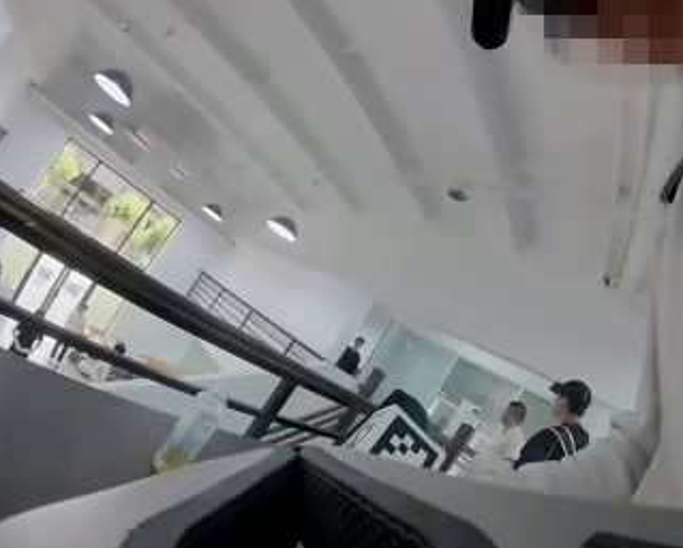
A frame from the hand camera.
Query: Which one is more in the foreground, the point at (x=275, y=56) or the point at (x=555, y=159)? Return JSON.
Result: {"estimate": "point at (x=555, y=159)"}
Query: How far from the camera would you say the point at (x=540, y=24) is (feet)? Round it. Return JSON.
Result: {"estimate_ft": 6}
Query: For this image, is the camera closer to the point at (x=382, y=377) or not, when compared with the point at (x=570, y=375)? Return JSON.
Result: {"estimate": false}
